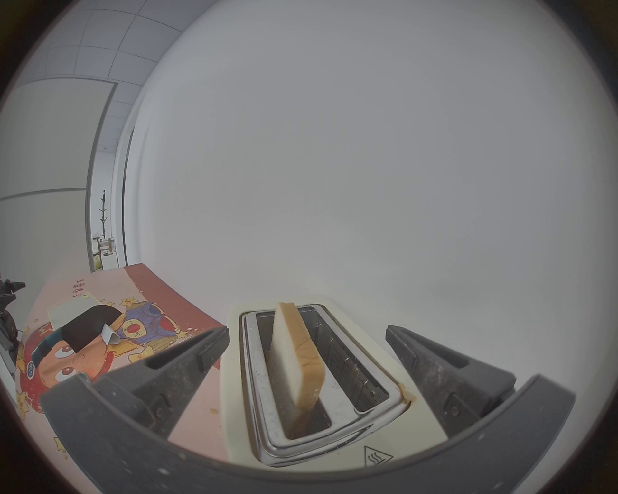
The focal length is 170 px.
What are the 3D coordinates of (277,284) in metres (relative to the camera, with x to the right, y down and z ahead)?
(-0.049, 0.060, 0.265)

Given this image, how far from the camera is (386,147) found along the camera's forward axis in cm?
16.9

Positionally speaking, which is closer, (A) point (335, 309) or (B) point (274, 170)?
(A) point (335, 309)

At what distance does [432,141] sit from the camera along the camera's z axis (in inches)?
5.68

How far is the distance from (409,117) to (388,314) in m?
0.245

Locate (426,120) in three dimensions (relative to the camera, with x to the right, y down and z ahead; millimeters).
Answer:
(139, -151, 142)

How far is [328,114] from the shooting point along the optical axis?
19.4 centimetres

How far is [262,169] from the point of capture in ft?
0.830

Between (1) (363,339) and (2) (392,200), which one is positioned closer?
(1) (363,339)

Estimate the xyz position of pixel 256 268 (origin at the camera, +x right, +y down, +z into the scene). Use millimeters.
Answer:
(-89, 37, 282)

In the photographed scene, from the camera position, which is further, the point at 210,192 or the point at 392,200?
the point at 210,192

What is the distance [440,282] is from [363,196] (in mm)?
137

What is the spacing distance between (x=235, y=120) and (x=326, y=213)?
280 millimetres

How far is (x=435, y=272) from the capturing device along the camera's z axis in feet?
0.532

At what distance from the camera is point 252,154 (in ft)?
0.851

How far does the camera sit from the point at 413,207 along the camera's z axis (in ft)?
0.546

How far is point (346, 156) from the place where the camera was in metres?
0.193

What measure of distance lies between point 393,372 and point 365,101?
0.956 ft

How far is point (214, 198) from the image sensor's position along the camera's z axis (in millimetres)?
317

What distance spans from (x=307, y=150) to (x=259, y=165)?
0.089 metres

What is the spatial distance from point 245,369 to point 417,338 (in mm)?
112

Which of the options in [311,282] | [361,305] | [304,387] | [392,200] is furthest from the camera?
[311,282]

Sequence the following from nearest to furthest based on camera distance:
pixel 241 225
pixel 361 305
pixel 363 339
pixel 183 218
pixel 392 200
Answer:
pixel 363 339 < pixel 392 200 < pixel 361 305 < pixel 241 225 < pixel 183 218
